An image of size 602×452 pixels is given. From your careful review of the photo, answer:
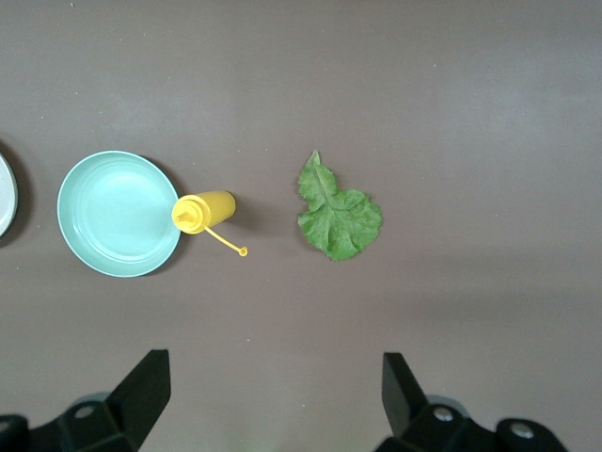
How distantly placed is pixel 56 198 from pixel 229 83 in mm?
339

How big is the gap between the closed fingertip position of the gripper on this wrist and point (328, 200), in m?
0.411

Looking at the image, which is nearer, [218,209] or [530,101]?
[218,209]

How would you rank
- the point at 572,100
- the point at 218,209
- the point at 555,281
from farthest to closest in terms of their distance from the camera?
the point at 555,281, the point at 572,100, the point at 218,209

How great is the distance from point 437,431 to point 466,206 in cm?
51.7

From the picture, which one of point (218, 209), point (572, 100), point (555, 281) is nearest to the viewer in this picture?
point (218, 209)

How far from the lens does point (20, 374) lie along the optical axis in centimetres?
64.4

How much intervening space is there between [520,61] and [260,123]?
391 mm

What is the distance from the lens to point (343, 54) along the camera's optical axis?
1.745ft

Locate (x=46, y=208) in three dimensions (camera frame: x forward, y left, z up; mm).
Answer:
(593, 422, 31)

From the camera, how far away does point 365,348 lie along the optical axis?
1.984 feet

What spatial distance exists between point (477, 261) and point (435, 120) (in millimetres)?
229

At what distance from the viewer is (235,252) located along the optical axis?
0.589m

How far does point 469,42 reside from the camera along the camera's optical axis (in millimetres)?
521

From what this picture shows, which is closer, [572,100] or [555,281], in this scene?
[572,100]

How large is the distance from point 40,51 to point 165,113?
21.1 centimetres

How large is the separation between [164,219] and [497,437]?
55.7cm

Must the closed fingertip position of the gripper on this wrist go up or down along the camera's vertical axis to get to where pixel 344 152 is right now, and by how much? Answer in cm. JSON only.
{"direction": "up", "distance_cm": 17.5}

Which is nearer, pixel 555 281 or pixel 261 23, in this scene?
pixel 261 23

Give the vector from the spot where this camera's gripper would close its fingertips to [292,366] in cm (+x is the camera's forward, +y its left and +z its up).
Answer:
(45.3, 0.8, -17.6)

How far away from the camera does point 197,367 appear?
626 millimetres

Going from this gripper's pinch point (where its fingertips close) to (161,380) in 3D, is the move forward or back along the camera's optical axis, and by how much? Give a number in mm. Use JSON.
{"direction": "back", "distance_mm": 21}

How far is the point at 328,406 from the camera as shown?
62.5cm

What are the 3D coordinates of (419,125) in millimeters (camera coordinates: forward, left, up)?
(543, -174, 153)

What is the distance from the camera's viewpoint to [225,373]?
0.625 meters

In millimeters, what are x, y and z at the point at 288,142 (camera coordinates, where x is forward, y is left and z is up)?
(557, 23, 130)

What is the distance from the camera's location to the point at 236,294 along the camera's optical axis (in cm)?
60.0
